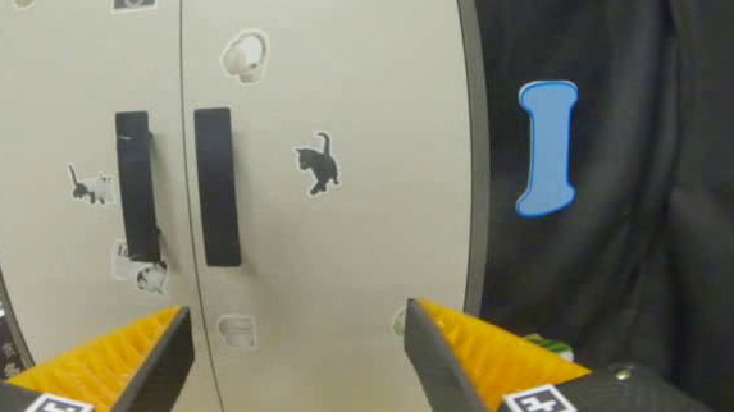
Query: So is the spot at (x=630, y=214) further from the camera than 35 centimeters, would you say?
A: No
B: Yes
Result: B: Yes
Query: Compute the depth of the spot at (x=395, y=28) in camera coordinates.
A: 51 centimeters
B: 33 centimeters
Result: B: 33 centimeters
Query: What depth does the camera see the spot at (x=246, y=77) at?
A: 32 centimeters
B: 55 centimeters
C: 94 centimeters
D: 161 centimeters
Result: A: 32 centimeters
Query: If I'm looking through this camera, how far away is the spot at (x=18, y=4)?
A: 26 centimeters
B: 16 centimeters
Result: A: 26 centimeters
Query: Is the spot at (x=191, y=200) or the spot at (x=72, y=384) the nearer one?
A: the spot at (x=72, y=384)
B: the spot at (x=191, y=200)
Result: A: the spot at (x=72, y=384)
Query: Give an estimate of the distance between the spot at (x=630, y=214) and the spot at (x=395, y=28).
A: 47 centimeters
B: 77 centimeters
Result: B: 77 centimeters
